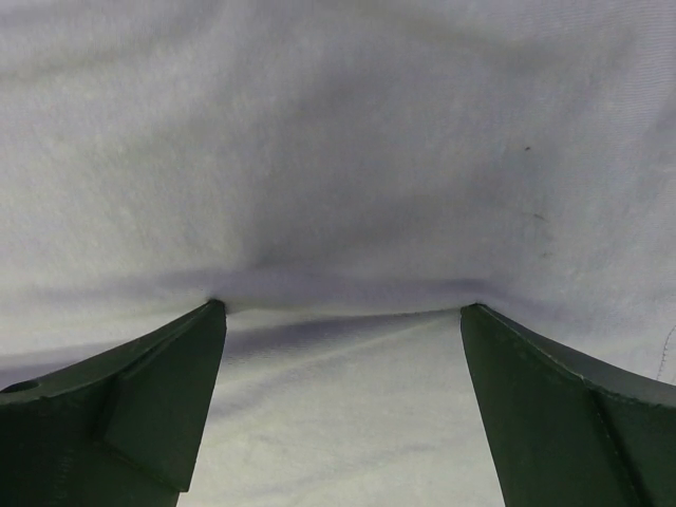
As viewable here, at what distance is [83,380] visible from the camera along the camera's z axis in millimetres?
77

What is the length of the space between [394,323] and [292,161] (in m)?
0.072

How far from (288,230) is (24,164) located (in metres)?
0.083

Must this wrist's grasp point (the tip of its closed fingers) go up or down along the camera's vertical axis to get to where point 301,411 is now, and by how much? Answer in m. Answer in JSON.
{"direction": "down", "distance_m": 0.051}

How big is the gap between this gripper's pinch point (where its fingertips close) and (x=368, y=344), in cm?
2.3

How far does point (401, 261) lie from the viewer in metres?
0.141

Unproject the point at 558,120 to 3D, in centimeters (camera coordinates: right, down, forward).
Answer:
(5.8, -3.8, 11.3)

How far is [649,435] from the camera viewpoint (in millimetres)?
58

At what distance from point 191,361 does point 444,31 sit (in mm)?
110

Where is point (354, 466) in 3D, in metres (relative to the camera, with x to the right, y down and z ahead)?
(0.004, 0.106, 0.212)

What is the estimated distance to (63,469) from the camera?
65mm

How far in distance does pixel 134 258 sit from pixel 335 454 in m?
0.135

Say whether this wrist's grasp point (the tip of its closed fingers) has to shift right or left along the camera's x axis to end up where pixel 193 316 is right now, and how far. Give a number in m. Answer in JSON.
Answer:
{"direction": "left", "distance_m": 0.044}

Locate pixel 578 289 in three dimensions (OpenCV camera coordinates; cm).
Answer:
(8.1, 1.0, 14.4)

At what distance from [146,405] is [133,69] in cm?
8.6

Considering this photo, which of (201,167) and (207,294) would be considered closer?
(201,167)

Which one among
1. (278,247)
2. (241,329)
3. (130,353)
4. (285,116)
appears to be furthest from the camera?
(241,329)

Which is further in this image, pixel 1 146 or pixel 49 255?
pixel 49 255

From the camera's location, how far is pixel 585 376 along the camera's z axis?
0.080 metres

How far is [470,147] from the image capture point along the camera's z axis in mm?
118

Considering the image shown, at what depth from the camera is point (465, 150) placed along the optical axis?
119 mm

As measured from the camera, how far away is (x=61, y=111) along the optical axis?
117 mm

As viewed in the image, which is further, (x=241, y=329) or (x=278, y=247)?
(x=241, y=329)

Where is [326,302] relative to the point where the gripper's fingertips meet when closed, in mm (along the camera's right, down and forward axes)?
(-6, -2, 3)

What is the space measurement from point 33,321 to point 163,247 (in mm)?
72

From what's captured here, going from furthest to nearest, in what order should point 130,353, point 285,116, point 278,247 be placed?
1. point 278,247
2. point 285,116
3. point 130,353

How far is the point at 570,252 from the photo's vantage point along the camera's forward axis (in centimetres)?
13.6
